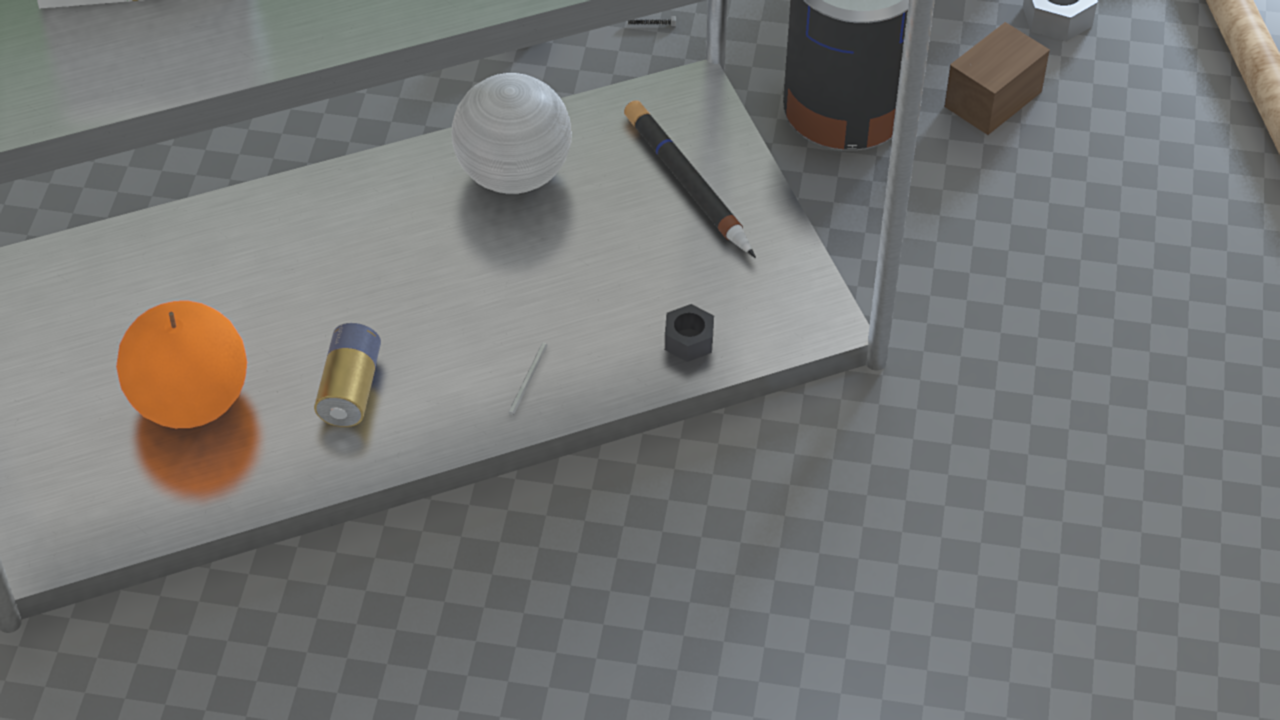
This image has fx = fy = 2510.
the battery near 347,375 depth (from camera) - 4 ft
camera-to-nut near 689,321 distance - 4 ft
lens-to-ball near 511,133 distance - 4 ft
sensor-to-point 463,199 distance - 5 ft
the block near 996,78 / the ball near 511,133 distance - 1 ft
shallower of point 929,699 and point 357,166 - point 929,699
